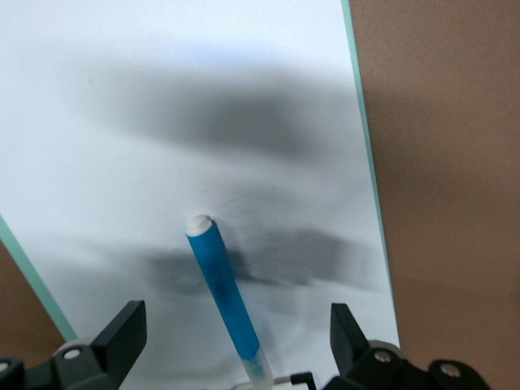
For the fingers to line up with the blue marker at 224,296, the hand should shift 1 centimetre left.
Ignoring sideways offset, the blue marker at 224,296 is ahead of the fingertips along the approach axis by 2 centimetres.
